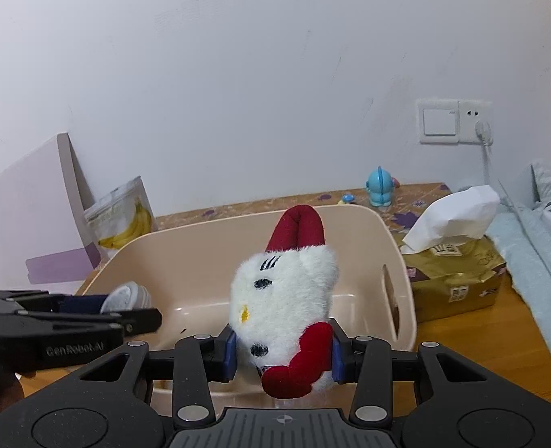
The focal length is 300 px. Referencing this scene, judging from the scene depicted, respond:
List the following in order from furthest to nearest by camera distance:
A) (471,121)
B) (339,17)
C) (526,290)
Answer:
1. (471,121)
2. (339,17)
3. (526,290)

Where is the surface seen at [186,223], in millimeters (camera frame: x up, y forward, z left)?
(3, 623, 190)

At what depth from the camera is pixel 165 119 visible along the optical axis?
22.47 inches

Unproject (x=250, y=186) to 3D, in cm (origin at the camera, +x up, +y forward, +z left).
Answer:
(7.8, 62.6, 5.2)

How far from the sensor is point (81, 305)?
0.666 ft

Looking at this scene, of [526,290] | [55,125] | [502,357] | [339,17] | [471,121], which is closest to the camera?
[502,357]

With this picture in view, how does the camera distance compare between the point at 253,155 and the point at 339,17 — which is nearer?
the point at 339,17

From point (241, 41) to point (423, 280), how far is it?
1.610 feet

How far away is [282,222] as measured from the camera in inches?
6.45

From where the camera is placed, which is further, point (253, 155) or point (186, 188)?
point (186, 188)

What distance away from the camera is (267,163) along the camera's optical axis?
1.955ft

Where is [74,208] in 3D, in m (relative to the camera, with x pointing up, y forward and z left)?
(0.051, 0.620, 0.492)

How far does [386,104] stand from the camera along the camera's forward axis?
505 mm

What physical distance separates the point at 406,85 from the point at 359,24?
140 mm

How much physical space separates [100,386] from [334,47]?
0.562 metres

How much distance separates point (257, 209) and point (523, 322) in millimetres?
498

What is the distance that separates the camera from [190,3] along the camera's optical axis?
444 mm

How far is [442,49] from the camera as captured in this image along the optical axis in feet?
1.403

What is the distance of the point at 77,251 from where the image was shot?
64.8 centimetres

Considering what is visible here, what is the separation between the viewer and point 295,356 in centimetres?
10.3

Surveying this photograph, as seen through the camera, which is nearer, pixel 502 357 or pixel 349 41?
pixel 502 357

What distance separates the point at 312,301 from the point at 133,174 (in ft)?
2.126

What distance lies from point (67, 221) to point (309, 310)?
74.0cm
